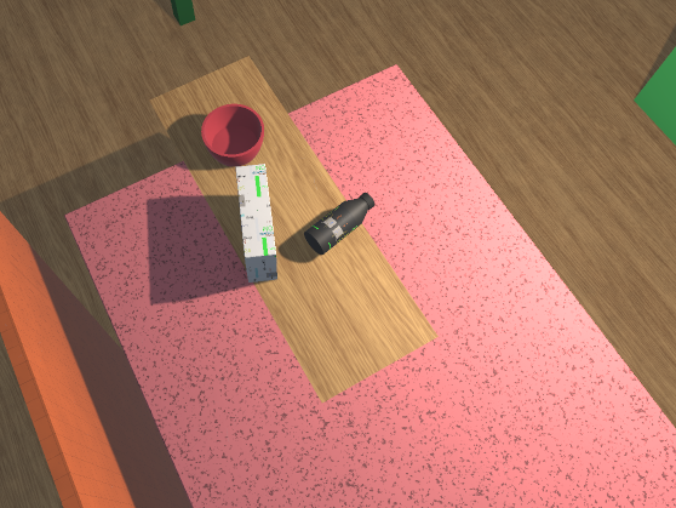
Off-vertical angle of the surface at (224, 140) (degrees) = 90°
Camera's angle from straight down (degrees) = 23°
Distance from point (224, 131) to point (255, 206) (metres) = 0.25m
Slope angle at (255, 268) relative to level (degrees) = 90°
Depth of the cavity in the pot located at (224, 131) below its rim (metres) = 0.05m
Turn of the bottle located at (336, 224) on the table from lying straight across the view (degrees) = 42°
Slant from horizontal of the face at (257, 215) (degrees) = 0°
